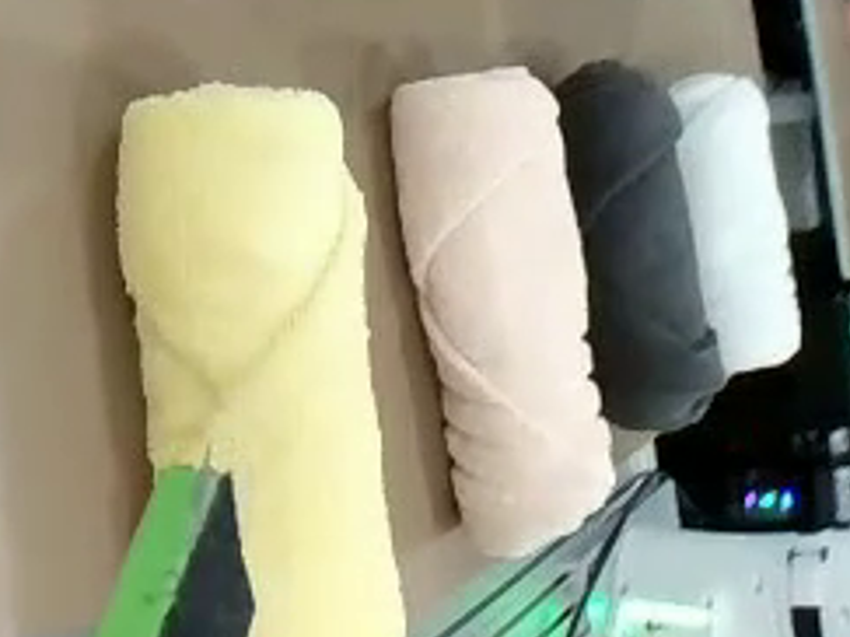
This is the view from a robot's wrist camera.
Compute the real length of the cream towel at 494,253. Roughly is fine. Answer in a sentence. The physical length of the cream towel at 494,253 comes to roughly 0.21 meters.
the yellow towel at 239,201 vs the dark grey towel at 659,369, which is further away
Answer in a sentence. Between the yellow towel at 239,201 and the dark grey towel at 659,369, the object deeper in the scene is the dark grey towel.
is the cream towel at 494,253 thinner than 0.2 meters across Yes.
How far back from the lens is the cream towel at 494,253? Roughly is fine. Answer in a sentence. In camera coordinates, the cream towel at 494,253 has a depth of 0.54 meters.
